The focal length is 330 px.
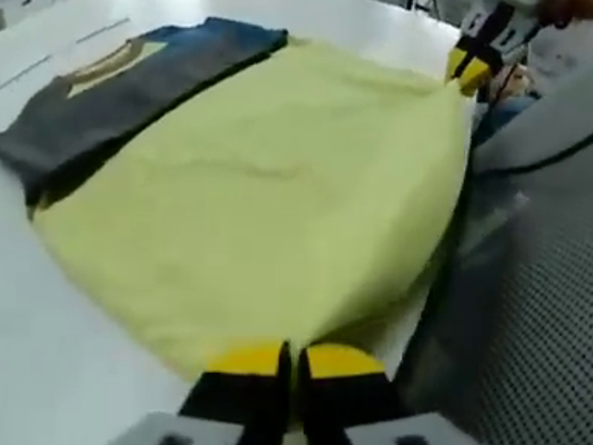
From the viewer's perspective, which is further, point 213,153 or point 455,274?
point 213,153

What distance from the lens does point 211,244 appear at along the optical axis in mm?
161

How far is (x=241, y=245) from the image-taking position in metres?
0.160

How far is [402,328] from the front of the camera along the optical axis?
0.158m

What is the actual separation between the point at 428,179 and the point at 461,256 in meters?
0.055

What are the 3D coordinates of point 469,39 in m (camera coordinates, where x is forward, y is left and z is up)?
(0.279, -0.192, 0.199)

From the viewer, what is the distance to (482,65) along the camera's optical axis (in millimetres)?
267

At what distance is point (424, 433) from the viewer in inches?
2.30

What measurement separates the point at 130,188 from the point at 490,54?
1.162 ft

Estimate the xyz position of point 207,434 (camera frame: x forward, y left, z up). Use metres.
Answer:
(0.059, 0.019, -0.047)

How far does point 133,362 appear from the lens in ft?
0.437

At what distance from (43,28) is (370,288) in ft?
2.706

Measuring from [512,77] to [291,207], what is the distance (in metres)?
1.068

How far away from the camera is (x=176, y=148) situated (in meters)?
0.211

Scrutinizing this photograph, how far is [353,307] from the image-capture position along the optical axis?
0.429 feet

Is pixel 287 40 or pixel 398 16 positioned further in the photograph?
pixel 398 16

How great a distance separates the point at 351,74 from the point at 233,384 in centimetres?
30.7

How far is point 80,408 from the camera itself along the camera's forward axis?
11.3 centimetres

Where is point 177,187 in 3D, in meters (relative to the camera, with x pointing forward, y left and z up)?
(0.186, 0.071, 0.021)

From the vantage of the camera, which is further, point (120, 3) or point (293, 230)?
point (120, 3)

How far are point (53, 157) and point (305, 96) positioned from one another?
0.711ft

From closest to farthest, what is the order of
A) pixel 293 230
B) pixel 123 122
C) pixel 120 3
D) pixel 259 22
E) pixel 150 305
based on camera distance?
pixel 150 305, pixel 293 230, pixel 123 122, pixel 259 22, pixel 120 3

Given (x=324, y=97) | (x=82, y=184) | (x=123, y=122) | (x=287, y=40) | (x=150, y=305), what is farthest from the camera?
(x=287, y=40)
